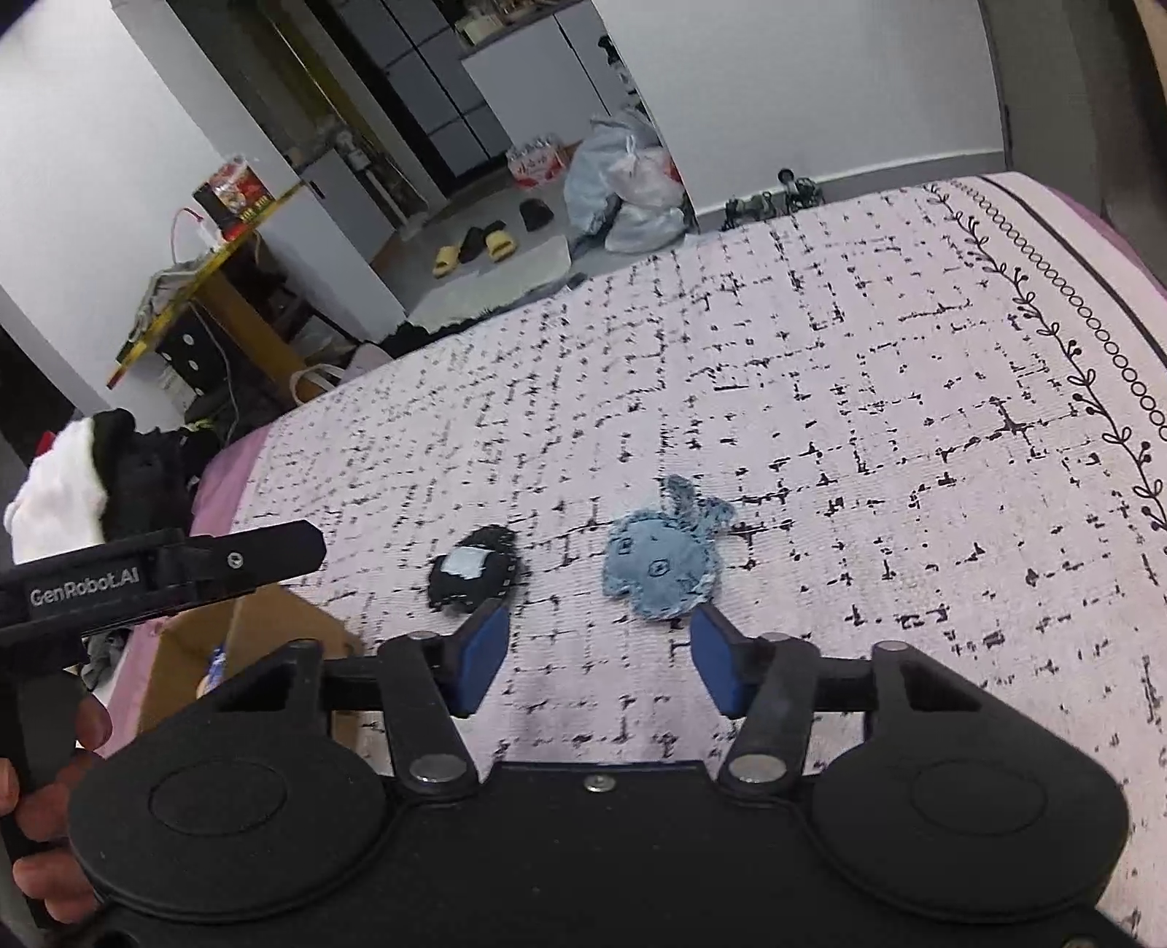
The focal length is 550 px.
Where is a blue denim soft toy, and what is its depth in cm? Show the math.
Pixel: (662, 558)
Endpoints: (643, 616), (688, 481)
Size in the image = sqrt((688 - 643)^2 + (616 - 481)^2) = 142 px
True size ≈ 6.9 cm
Depth = focal length * true size / size in the image = 550 * 6.9 / 142 = 26.7 cm
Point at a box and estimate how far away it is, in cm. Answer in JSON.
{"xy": [273, 617], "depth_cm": 25.8}
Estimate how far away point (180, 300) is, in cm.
62.2
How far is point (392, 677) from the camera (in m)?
0.079
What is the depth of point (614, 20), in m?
0.896
